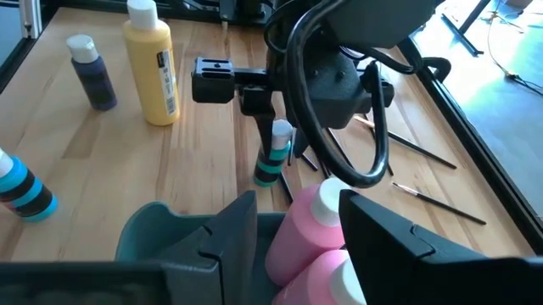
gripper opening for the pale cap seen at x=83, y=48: 3 cm.
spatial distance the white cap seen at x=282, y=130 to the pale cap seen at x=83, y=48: 25 cm.
